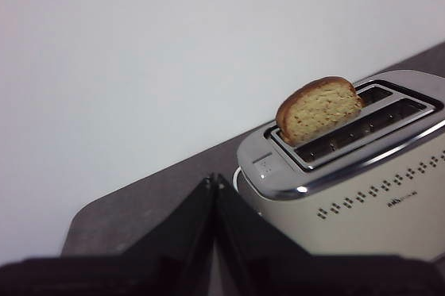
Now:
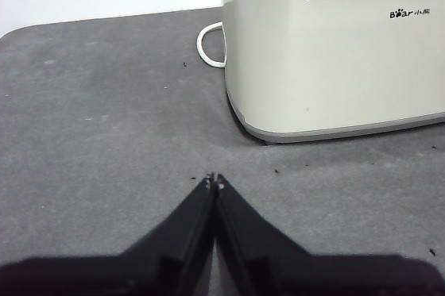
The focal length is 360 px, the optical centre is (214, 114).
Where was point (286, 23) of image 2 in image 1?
[314, 235]
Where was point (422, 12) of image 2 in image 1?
[411, 194]
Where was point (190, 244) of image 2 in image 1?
on the gripper
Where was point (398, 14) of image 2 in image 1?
[394, 202]
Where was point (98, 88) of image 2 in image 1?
hidden
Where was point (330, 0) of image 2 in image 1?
[341, 213]
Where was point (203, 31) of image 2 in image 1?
[236, 174]
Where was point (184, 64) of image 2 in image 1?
hidden
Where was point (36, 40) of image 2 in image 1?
[102, 221]
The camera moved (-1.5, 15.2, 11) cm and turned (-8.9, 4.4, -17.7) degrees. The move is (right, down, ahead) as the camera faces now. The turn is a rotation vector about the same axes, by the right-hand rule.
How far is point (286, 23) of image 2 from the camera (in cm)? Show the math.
Match in image 1: (314, 235)
Lens distortion: small
Corrected for the turn = (314, 235) rotated by (8.9, -4.4, 17.7) degrees = (251, 194)
Shift in y = 194 - 23 = 171 px
Pixels from centre = 194 - 114 = 80 px
Depth = (focal length * move down - pixels from centre * move ahead) / shift = (360 * 15.2 - 80 * 11) / 171 = (5472 - 880) / 171 = 4592 / 171 = 26.9 cm
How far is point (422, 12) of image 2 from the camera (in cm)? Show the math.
Match in image 1: (411, 194)
Lens distortion: small
Corrected for the turn = (411, 194) rotated by (8.9, -4.4, 17.7) degrees = (348, 184)
Shift in y = 184 - 12 = 172 px
Pixels from centre = 184 - 114 = 70 px
Depth = (focal length * move down - pixels from centre * move ahead) / shift = (360 * 15.2 - 70 * 11) / 172 = (5472 - 770) / 172 = 4702 / 172 = 27.3 cm
